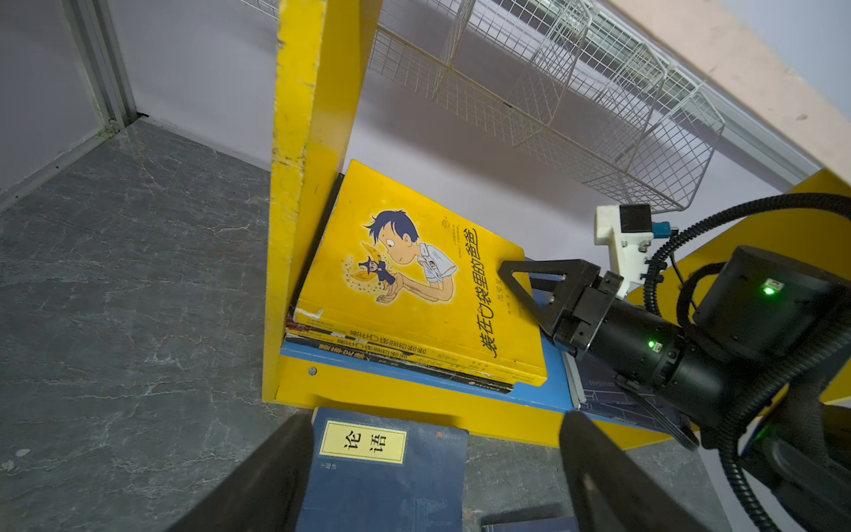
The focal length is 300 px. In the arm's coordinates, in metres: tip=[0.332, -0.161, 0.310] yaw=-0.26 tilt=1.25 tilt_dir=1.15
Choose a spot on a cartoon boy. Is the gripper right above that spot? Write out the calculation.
Cartoon boy: pixel (391, 228)
Going straight down, the gripper lands at: (296, 514)
Error right in the picture ≈ 0.002 m
Error up in the picture ≈ 0.173 m
Picture right, in the arm's axes = (cos(yaw), sin(yaw)) = (cos(-0.26), sin(-0.26)) = (0.966, -0.257)
Picture up, in the arm's axes = (-sin(yaw), cos(yaw)) = (0.257, 0.966)
Move = error right × picture right + error up × picture up = 0.002 × (0.966, -0.257) + 0.173 × (0.257, 0.966) = (0.046, 0.167) m
New position = tip + move = (0.332, -0.161) + (0.046, 0.167) = (0.378, 0.006) m
Length of the move = √(0.046² + 0.167²) = 0.173 m
Lined up (within 0.02 m)? 0.173 ≥ 0.02, so no
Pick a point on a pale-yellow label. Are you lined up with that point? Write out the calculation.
Pale-yellow label: pixel (350, 440)
Going straight down, the gripper lands at: (296, 514)
Error right in the picture ≈ 0.037 m
Error up in the picture ≈ 0.060 m
Picture right, in the arm's axes = (cos(yaw), sin(yaw)) = (cos(-0.26), sin(-0.26)) = (0.966, -0.257)
Picture up, in the arm's axes = (-sin(yaw), cos(yaw)) = (0.257, 0.966)
Move = error right × picture right + error up × picture up = 0.037 × (0.966, -0.257) + 0.060 × (0.257, 0.966) = (0.051, 0.048) m
New position = tip + move = (0.332, -0.161) + (0.051, 0.048) = (0.383, -0.113) m
Length of the move = √(0.051² + 0.048²) = 0.070 m
Lined up (within 0.02 m)? 0.070 ≥ 0.02, so no
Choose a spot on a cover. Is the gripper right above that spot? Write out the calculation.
Cover: pixel (388, 466)
Going straight down, the gripper lands at: (296, 514)
Error right in the picture ≈ 0.085 m
Error up in the picture ≈ 0.041 m
Picture right, in the arm's axes = (cos(yaw), sin(yaw)) = (cos(-0.26), sin(-0.26)) = (0.966, -0.257)
Picture up, in the arm's axes = (-sin(yaw), cos(yaw)) = (0.257, 0.966)
Move = error right × picture right + error up × picture up = 0.085 × (0.966, -0.257) + 0.041 × (0.257, 0.966) = (0.093, 0.018) m
New position = tip + move = (0.332, -0.161) + (0.093, 0.018) = (0.425, -0.143) m
Length of the move = √(0.093² + 0.018²) = 0.095 m
Lined up (within 0.02 m)? 0.095 ≥ 0.02, so no
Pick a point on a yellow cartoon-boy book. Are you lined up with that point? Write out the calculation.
Yellow cartoon-boy book: pixel (403, 287)
Going straight down, the gripper lands at: (296, 514)
Error right in the picture ≈ 0.019 m
Error up in the picture ≈ 0.122 m
Picture right, in the arm's axes = (cos(yaw), sin(yaw)) = (cos(-0.26), sin(-0.26)) = (0.966, -0.257)
Picture up, in the arm's axes = (-sin(yaw), cos(yaw)) = (0.257, 0.966)
Move = error right × picture right + error up × picture up = 0.019 × (0.966, -0.257) + 0.122 × (0.257, 0.966) = (0.050, 0.113) m
New position = tip + move = (0.332, -0.161) + (0.050, 0.113) = (0.382, -0.048) m
Length of the move = √(0.050² + 0.113²) = 0.124 m
Lined up (within 0.02 m)? 0.124 ≥ 0.02, so no
